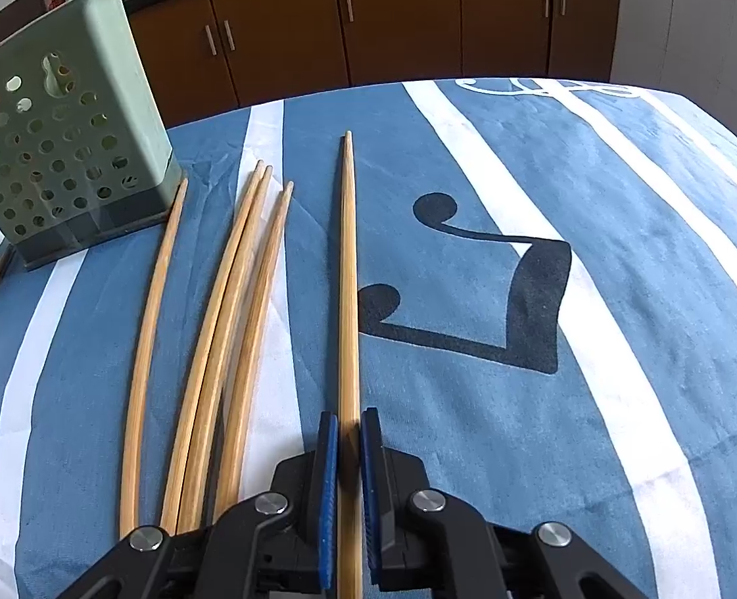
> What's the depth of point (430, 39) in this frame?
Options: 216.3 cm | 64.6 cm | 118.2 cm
118.2 cm
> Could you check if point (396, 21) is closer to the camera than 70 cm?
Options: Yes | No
No
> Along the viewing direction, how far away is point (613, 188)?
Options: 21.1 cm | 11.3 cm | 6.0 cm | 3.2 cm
21.1 cm
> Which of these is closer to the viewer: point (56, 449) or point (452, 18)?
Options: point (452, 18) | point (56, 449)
point (56, 449)
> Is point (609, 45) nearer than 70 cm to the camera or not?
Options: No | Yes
No
